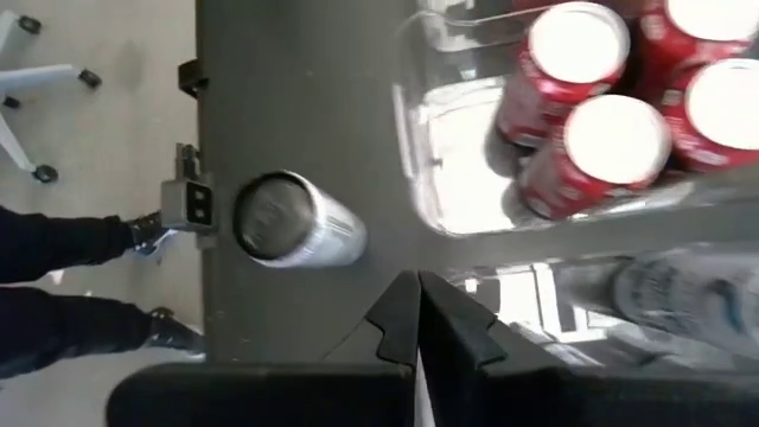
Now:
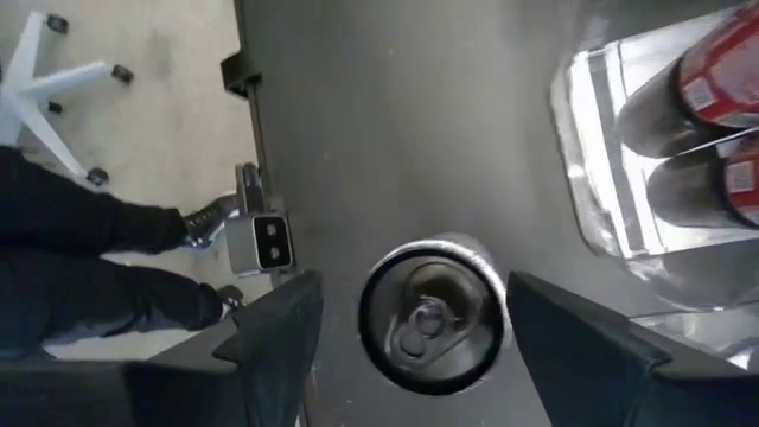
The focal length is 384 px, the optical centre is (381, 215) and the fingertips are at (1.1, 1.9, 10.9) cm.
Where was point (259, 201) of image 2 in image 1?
[192, 171]
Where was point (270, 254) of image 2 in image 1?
[196, 213]
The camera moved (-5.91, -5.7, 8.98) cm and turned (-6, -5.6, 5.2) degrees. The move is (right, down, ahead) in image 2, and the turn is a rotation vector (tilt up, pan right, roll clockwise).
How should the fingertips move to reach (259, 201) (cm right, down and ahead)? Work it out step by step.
Match in image 1: (192, 171)
Lens distortion: small
Corrected for the turn = (192, 171) rotated by (6, 5.6, -5.2) degrees = (229, 148)
Disparity in y = 148 - 201 = -53 px
Pixels from centre = 148 - 215 = -67 px
Depth = (focal length · move down - pixels from centre · move ahead) / disparity = (384 · (-5.7) - (-67) · 8.98) / (-53) = (-2188.8 - (-601.66)) / (-53) = -1587.14 / (-53) = 29.9 cm
Right of the camera = (x - centre x) · depth / focal length = (259 - 381) · 29.9 / 384 = -9.5 cm
Down from the camera = (y - centre y) · depth / focal length = (201 - 215) · 29.9 / 384 = -1.1 cm
From the fingertips = (right, down, depth) - fingertips = (-9.5, -1.1, 29.9) - (1.1, 1.9, 10.9) = (-10.6, -3.0, 19.0) cm
Would the fingertips close on that exact spot? no
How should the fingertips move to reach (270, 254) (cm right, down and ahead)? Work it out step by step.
Match in image 1: (196, 213)
Lens distortion: small
Corrected for the turn = (196, 213) rotated by (6, 5.6, -5.2) degrees = (238, 188)
Disparity in y = 188 - 254 = -66 px
Pixels from centre = 188 - 215 = -27 px
Depth = (focal length · move down - pixels from centre · move ahead) / disparity = (384 · (-5.7) - (-27) · 8.98) / (-66) = (-2188.8 - (-242.46)) / (-66) = -1946.34 / (-66) = 29.5 cm
Right of the camera = (x - centre x) · depth / focal length = (270 - 381) · 29.5 / 384 = -8.5 cm
Down from the camera = (y - centre y) · depth / focal length = (254 - 215) · 29.5 / 384 = 3.0 cm
From the fingertips = (right, down, depth) - fingertips = (-8.5, 3.0, 29.5) - (1.1, 1.9, 10.9) = (-9.6, 1.1, 18.6) cm
Would the fingertips close on that exact spot? no
